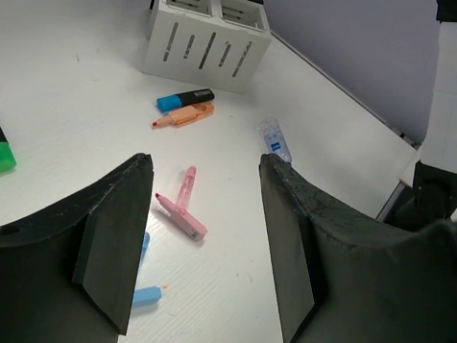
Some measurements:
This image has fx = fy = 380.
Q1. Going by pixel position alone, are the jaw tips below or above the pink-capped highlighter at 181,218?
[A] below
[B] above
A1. [B] above

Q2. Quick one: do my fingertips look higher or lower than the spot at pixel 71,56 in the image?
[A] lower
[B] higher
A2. [A] lower

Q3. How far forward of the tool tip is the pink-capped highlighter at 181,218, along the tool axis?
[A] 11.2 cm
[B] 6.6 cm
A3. [A] 11.2 cm

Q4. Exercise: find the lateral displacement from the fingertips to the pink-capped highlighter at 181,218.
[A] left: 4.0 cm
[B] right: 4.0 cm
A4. [A] left: 4.0 cm

